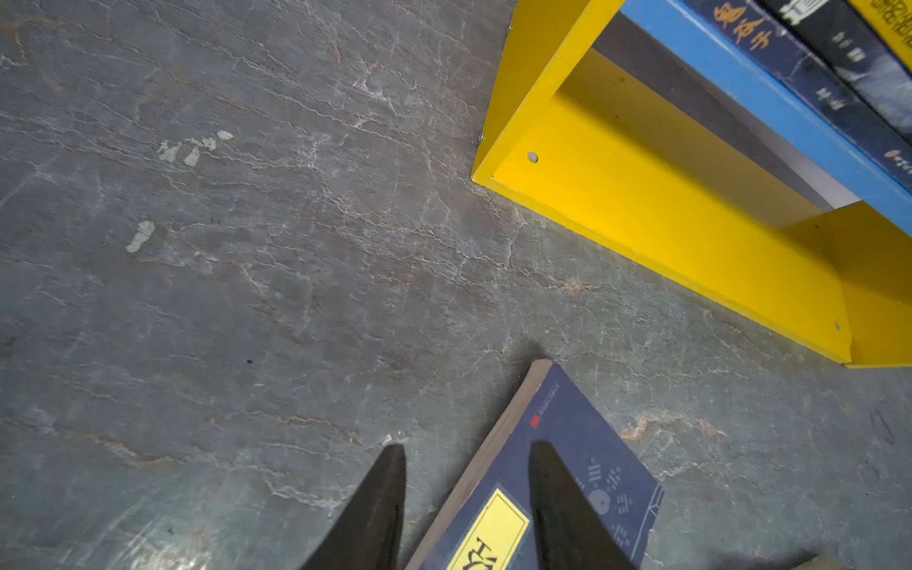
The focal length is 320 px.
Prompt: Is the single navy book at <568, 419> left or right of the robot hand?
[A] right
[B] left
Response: [A]

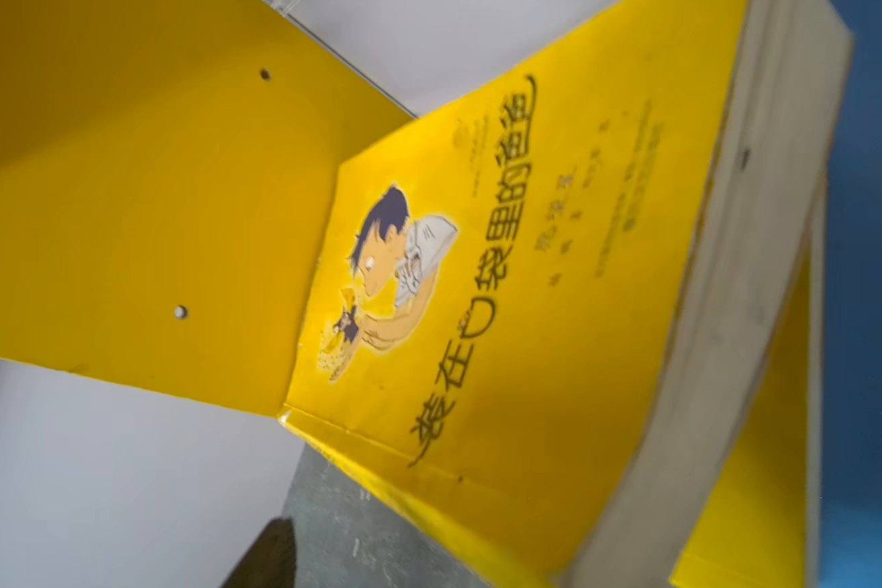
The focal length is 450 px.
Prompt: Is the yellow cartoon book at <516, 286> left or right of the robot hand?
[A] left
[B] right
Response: [B]

